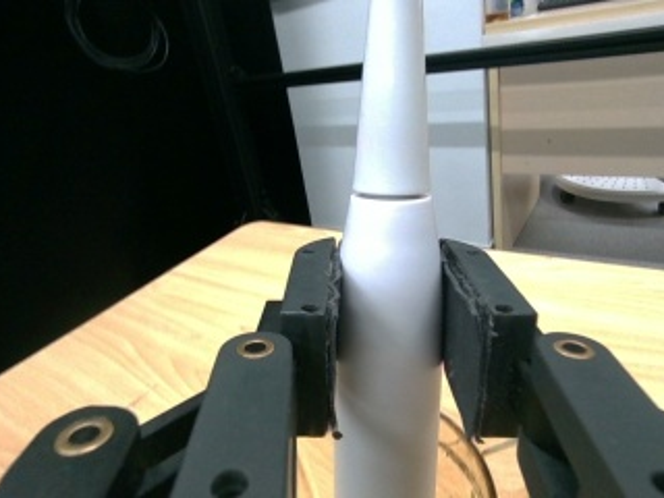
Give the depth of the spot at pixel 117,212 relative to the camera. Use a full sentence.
In this image, the depth of the spot at pixel 117,212 is roughly 121.4 centimetres.
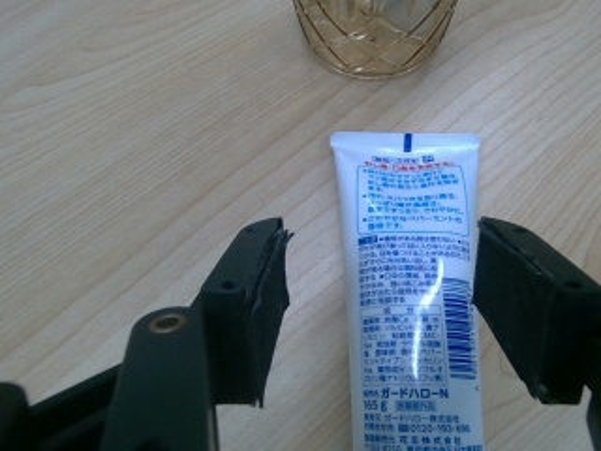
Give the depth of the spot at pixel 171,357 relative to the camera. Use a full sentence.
In this image, the depth of the spot at pixel 171,357 is roughly 6.2 centimetres.
